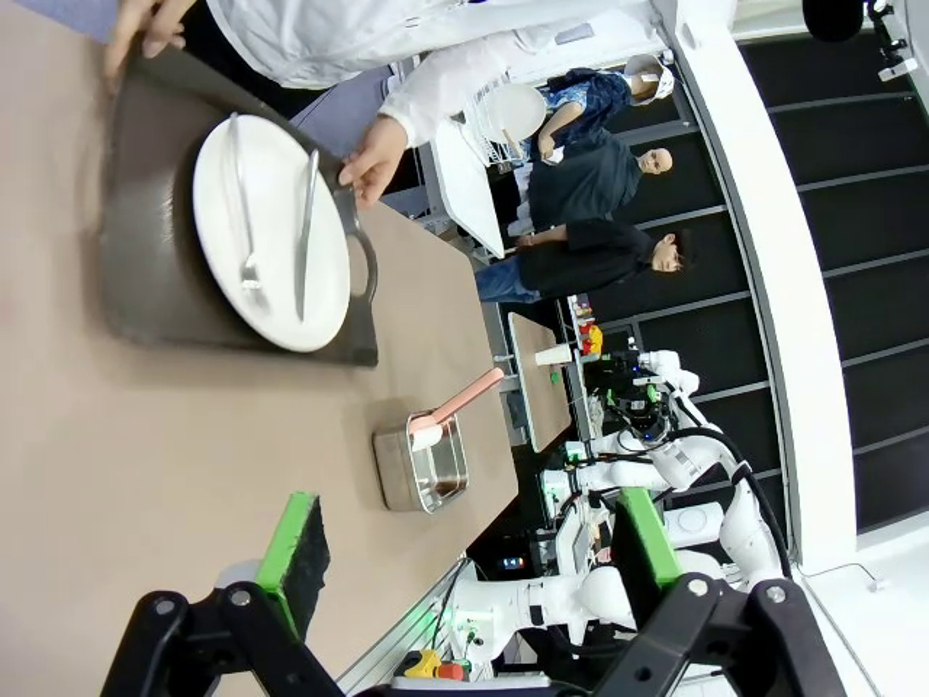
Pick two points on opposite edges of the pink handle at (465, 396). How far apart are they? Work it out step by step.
Real span ≈ 10.7 cm
Edges: (434, 419), (501, 371)
Apparent span = √((501 − 434)² + (419 − 371)²) = 82 px
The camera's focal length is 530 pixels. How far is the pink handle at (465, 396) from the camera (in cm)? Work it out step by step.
Distance from the camera = focal length × real span ÷ apparent span = 530 × 10.7 ÷ 82 = 69.2 cm
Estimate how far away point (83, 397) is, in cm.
27.9
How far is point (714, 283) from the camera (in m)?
3.348
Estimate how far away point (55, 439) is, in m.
0.252
